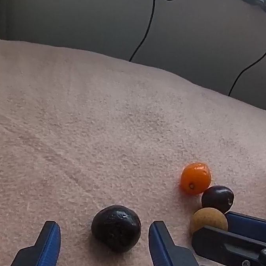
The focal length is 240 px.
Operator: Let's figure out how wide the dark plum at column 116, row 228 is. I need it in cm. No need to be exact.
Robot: about 3 cm
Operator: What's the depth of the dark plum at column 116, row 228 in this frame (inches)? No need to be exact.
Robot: about 5 in
